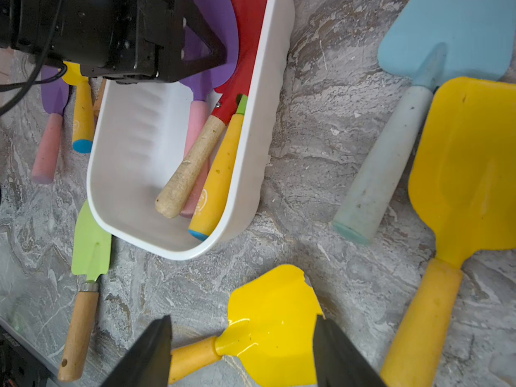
Operator: Horizontally in the image, is the light blue shovel near <465, 7> on the left or the right of the small yellow shovel near <271, 343>?
Robot: right
Operator: Measured directly from the gripper's fingertips, is the green-bladed shovel near <222, 171> at most 80 millimeters away?
Robot: No.
Operator: Suppose the larger yellow shovel near <508, 171> doesn't move. Would the red shovel near <250, 16> have to travel farther from the camera or closer to the camera to reach it?
Robot: closer
Operator: Where is the larger yellow shovel near <508, 171> relative to the small yellow shovel near <271, 343> in the image, left or right?
Robot: right
